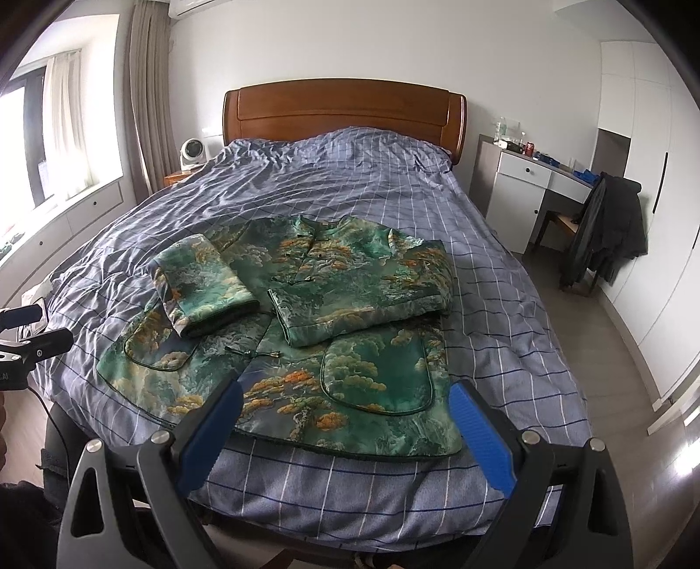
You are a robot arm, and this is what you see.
Prompt: Pick the nearer of point column 393, row 160 and the blue checked bed @ column 394, row 184.
Response: blue checked bed @ column 394, row 184

Prompt: Pick the nearer of point column 472, row 254 and point column 397, row 155.
Response: point column 472, row 254

Prompt: Pick the nearer of point column 118, row 320 and the wooden headboard @ column 346, row 107.
Response: point column 118, row 320

Prompt: Estimate how far from the lens point column 528, row 147 is. Give it in centimeters. Roughly is fine.
Response: 139

Prompt: Say the depth of point column 345, row 151. Give it in centimeters. Roughly is fine.
Response: 139

Prompt: Need depth of point column 350, row 95 from the camera. Give it in centimeters. Roughly is fine.
Response: 148

